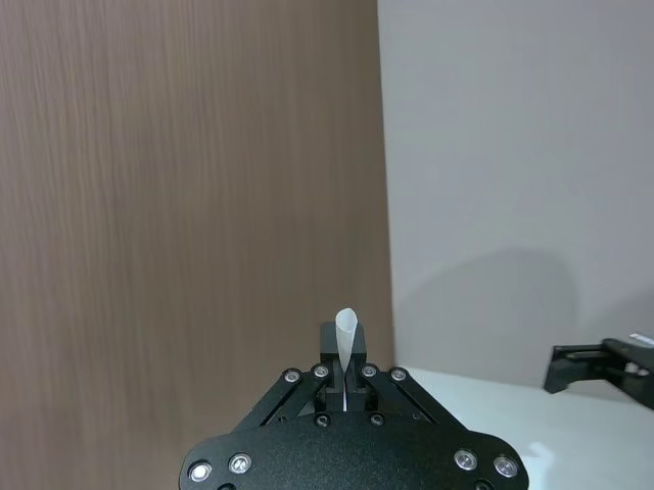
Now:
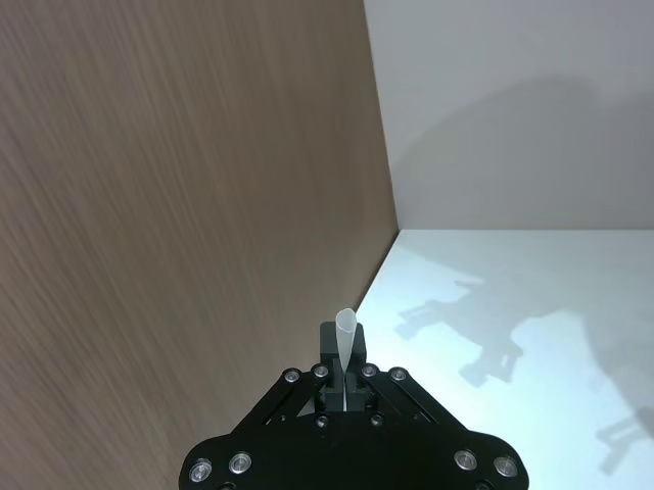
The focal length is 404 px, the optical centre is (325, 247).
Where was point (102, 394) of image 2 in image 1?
[98, 383]
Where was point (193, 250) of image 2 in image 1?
[199, 305]
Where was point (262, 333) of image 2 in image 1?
[236, 399]
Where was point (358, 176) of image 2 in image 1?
[359, 301]
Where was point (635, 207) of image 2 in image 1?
hidden
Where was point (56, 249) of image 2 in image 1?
[110, 267]
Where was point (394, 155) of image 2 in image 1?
[399, 295]
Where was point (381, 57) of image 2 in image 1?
[395, 214]
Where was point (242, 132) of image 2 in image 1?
[261, 235]
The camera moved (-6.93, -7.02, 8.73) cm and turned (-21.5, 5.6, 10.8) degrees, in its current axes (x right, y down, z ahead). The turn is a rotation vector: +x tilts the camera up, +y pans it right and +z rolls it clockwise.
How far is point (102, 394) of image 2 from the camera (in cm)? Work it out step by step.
Same point in image 1: (98, 383)
Lens distortion: small
Without the rotation = (98, 383) rotated by (21.5, -5.6, -10.8) degrees = (77, 273)
Shift in y = 273 - 394 = -121 px
Pixels from centre = 273 - 247 = 26 px
Depth = (focal length * move down - pixels from centre * move ahead) / shift = (404 * (-7.02) - 26 * 8.73) / (-121) = (-2836.08 - 226.98) / (-121) = -3063.06 / (-121) = 25.3 cm
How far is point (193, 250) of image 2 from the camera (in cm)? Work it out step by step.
Same point in image 1: (199, 305)
Lens distortion: small
Without the rotation = (199, 305) rotated by (21.5, -5.6, -10.8) degrees = (152, 179)
Shift in y = 179 - 250 = -71 px
Pixels from centre = 179 - 247 = -68 px
Depth = (focal length * move down - pixels from centre * move ahead) / shift = (404 * (-7.02) - (-68) * 8.73) / (-71) = (-2836.08 - (-593.64)) / (-71) = -2242.44 / (-71) = 31.6 cm
